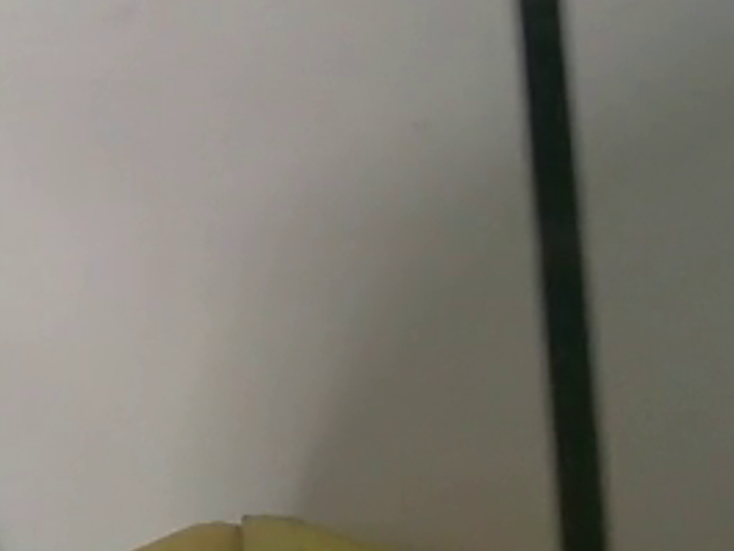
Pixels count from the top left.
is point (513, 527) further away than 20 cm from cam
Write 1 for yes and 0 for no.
0
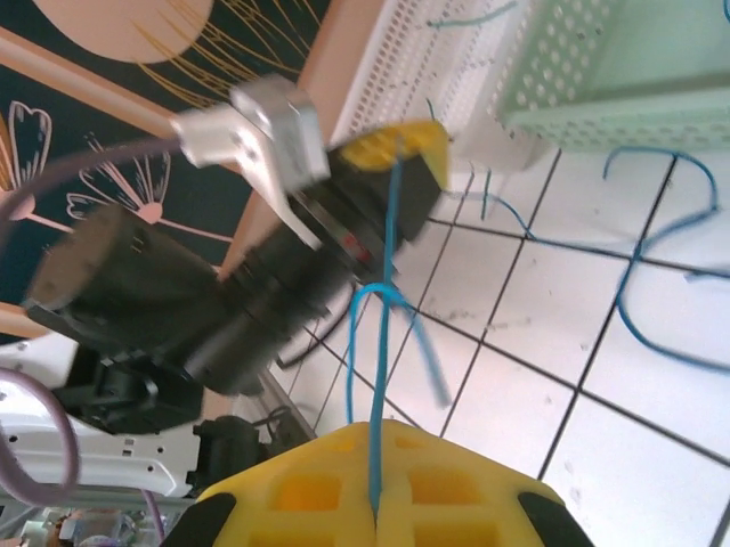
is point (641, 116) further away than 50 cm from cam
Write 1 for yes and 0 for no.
0
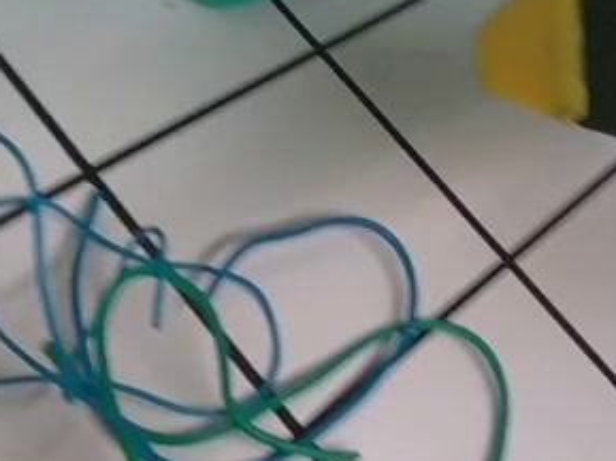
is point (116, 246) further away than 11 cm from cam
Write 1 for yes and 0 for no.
1
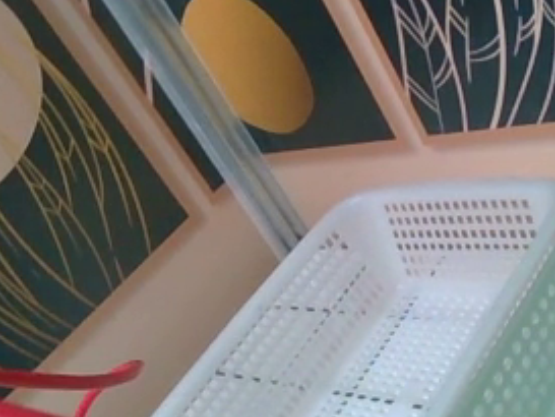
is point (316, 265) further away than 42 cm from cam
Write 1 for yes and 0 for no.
1
